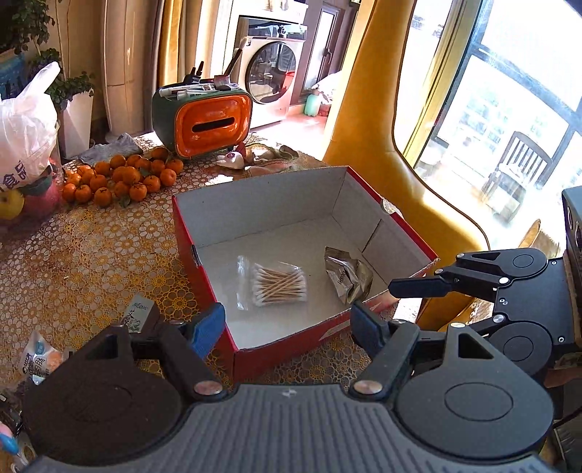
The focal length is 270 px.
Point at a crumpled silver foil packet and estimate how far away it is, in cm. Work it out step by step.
Pixel: (346, 278)
Opposite edges: (330, 279), (365, 263)
Apparent size = √((365 - 330)² + (279 - 263)²) = 38 px
Real size ≈ 5.5 cm
Depth = focal length · real size / apparent size = 270 · 5.5 / 38 = 39.1 cm
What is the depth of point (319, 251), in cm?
43.3
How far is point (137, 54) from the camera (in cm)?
104.2
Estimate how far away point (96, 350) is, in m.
0.07
